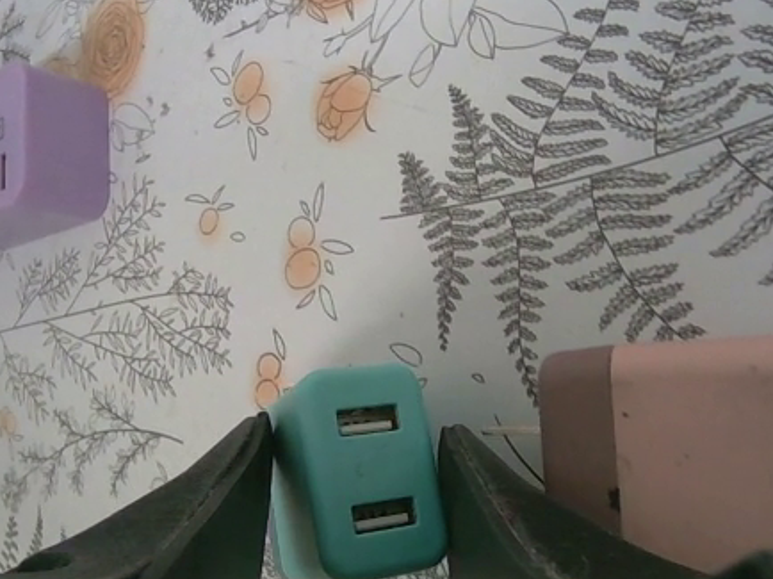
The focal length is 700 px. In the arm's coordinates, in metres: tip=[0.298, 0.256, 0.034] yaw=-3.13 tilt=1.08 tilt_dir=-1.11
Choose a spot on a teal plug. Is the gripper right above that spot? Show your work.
Teal plug: pixel (357, 508)
Where the gripper would land: (355, 439)
Gap right in the image ≈ 0.014 m
Gap up in the image ≈ -0.010 m
Image right, in the arm's axes = (cos(yaw), sin(yaw)) = (cos(-3.13), sin(-3.13)) = (-1.000, -0.012)
Image up, in the arm's axes = (-sin(yaw), cos(yaw)) = (0.012, -1.000)
Move = gap right · image right + gap up · image up = 0.014 · (-1.000, -0.012) + (-0.010) · (0.012, -1.000) = (-0.014, 0.010) m
New position = tip + move = (0.298, 0.256) + (-0.014, 0.010) = (0.284, 0.266) m
Distance to move = √((-0.014)² + 0.010²) = 0.017 m
Lined up (within 0.02 m)? 0.017 < 0.02, so yes
